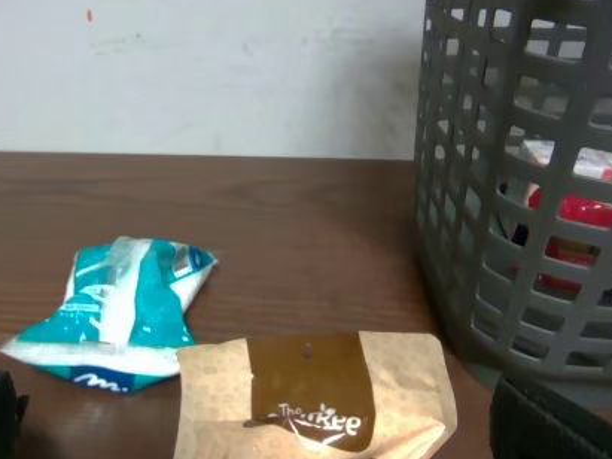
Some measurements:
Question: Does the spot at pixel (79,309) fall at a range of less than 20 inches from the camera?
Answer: Yes

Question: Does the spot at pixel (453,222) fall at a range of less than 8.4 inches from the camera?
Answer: No

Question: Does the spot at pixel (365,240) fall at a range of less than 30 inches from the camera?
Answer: Yes

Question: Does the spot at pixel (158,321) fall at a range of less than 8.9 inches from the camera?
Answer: No

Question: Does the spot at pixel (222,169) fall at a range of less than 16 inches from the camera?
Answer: No

